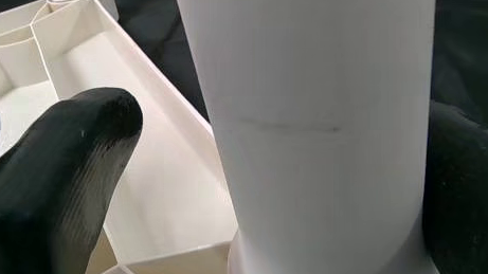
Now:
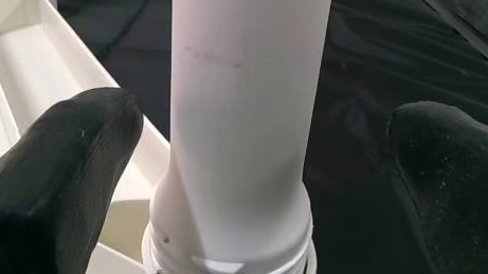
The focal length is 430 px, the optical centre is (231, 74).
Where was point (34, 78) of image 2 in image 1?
hidden
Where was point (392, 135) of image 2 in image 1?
on the gripper
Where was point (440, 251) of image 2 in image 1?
on the gripper
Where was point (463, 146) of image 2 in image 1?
on the gripper
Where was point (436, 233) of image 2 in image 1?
on the gripper
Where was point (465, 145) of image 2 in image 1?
on the gripper
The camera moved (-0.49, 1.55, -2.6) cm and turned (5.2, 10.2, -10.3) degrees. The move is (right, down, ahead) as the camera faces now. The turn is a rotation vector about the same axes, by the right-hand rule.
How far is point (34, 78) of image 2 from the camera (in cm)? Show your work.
Same point in image 1: hidden, so can't triangulate
Depth ~ 31.5 cm
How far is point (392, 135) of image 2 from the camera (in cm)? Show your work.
Same point in image 1: it moves with the camera, so can't triangulate
Depth ~ 9.6 cm
